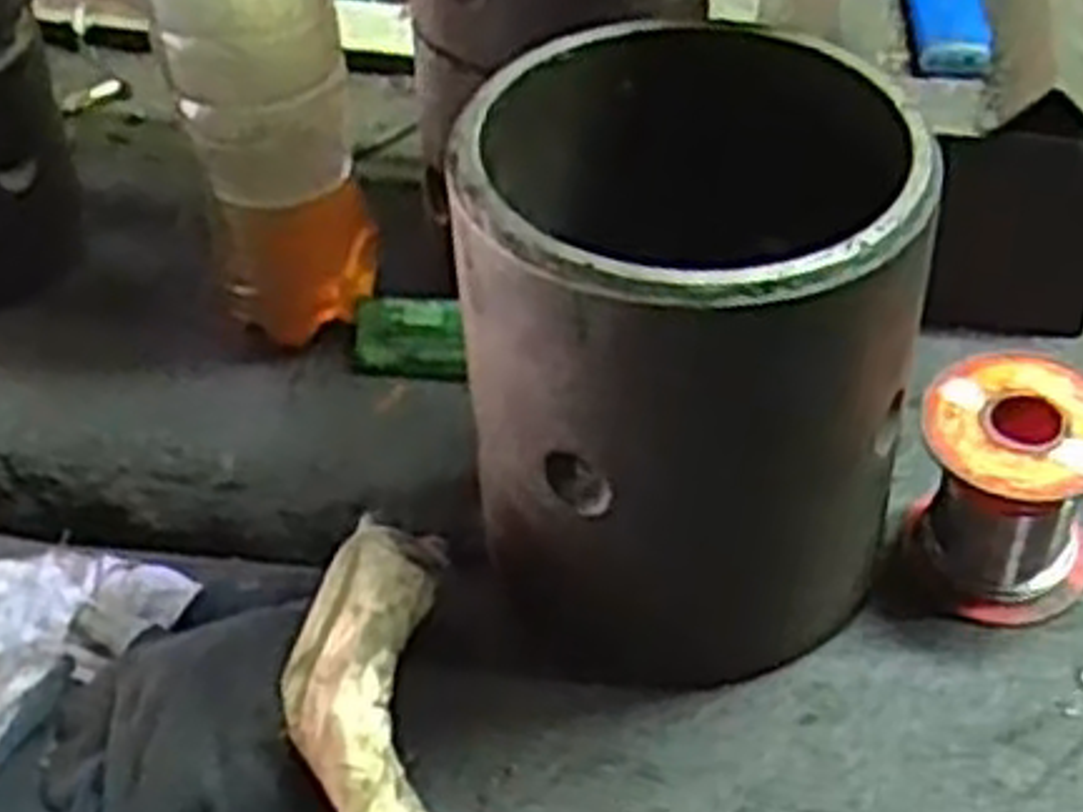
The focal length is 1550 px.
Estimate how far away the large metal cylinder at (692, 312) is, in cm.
39.6
